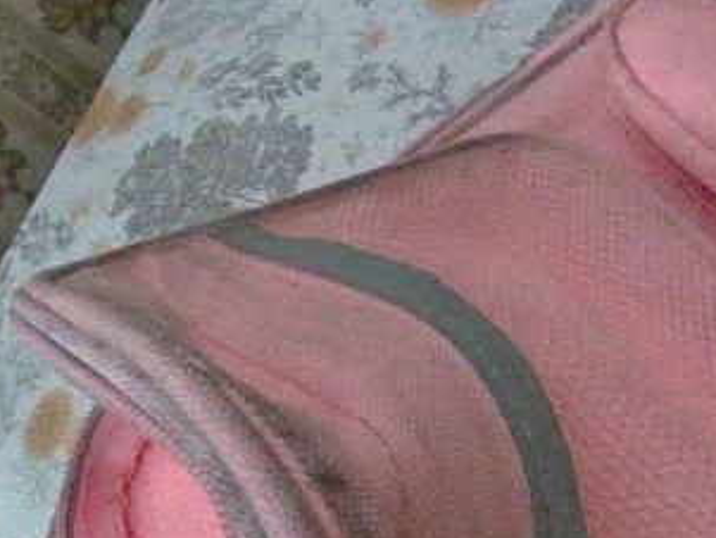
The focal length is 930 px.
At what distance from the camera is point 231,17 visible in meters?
0.560

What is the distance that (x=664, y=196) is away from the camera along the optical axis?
8.23 inches

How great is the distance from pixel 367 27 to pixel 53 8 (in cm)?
30.1

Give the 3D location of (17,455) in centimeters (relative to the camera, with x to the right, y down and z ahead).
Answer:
(-18.1, 9.9, 48.8)

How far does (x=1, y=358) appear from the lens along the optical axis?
1.788 feet

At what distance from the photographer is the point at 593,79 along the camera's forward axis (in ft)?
0.775

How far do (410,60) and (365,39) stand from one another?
39 millimetres

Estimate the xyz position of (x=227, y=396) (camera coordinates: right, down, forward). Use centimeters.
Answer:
(-1.2, 1.2, 8.4)

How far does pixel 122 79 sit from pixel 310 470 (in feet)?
1.868

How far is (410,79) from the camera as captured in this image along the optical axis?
0.434m

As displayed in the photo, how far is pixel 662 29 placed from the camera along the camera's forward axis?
0.737 feet

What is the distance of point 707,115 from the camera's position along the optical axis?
21.1 centimetres

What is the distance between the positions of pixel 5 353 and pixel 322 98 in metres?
0.244

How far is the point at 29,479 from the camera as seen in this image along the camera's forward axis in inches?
18.59

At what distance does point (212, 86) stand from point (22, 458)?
230 millimetres

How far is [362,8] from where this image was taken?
0.483 meters

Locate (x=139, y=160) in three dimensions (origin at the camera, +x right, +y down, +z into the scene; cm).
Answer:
(-12.7, -6.2, 55.0)
